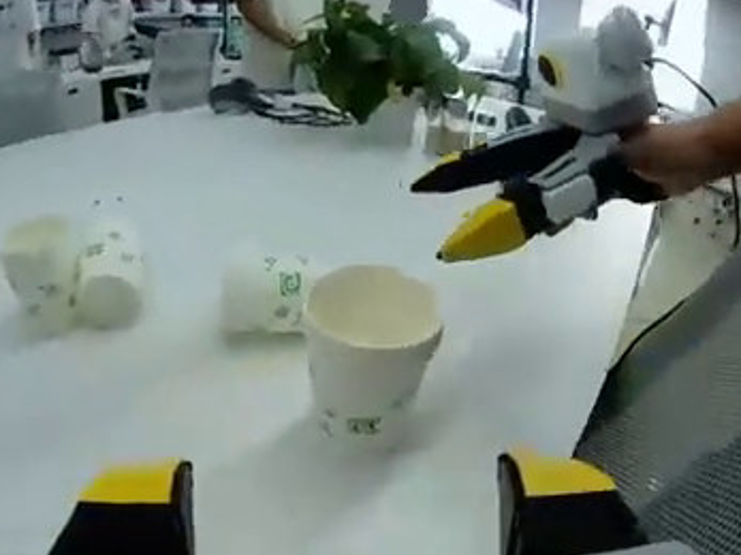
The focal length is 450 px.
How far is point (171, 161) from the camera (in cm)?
75.7
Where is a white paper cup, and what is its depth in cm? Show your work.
Pixel: (372, 325)
Endpoints: (373, 267), (373, 440)
Apparent size = 440 - 267 = 173 px
True size ~ 9.8 cm
Depth = focal length * true size / apparent size = 450 * 9.8 / 173 = 25.5 cm
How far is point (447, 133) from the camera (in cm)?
89.6
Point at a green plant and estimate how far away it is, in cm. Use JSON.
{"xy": [364, 58], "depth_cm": 78.5}
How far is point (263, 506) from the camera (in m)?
0.22
